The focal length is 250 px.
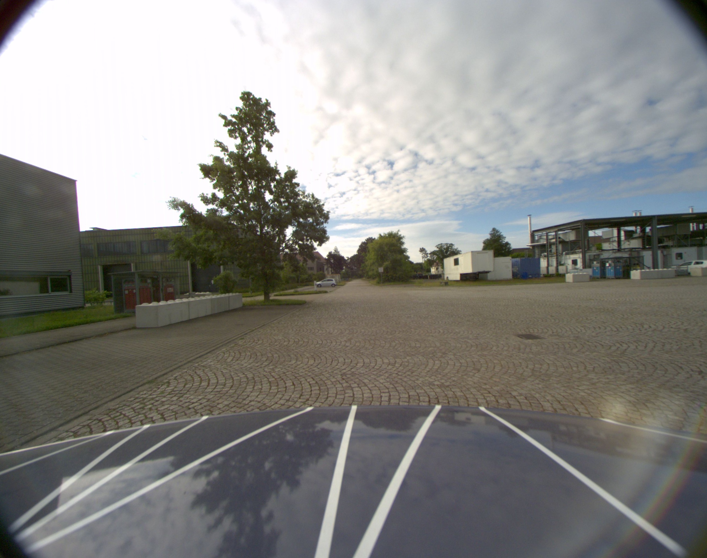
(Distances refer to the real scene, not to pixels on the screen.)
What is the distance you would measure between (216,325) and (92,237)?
4357cm

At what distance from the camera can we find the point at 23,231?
13.6 meters

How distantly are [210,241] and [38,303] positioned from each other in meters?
10.3

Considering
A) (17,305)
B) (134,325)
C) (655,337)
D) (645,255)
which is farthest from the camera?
(645,255)

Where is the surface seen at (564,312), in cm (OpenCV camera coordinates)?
(808, 120, 956)

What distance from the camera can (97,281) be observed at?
1446 inches

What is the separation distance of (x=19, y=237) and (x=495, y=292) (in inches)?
1150

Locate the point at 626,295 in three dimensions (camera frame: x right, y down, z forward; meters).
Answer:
(13.46, 0.67, 12.32)

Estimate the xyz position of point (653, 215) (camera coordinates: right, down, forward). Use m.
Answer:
(34.14, -7.60, 28.37)

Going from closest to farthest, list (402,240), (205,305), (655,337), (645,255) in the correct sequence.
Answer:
(655,337) → (205,305) → (645,255) → (402,240)

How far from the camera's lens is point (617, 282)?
21500mm

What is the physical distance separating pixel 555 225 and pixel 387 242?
76.1ft

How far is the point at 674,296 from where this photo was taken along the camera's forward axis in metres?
10.9

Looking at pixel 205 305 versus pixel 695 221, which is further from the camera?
pixel 695 221

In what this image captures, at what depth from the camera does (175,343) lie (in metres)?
6.93

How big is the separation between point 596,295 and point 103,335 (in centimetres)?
2130

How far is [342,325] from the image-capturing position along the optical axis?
9067 mm

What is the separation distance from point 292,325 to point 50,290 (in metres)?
16.7

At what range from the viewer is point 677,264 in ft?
84.5

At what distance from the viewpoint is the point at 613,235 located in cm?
3786

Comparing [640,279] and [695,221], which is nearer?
[640,279]

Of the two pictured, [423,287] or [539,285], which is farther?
[423,287]

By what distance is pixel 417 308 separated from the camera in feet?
42.7
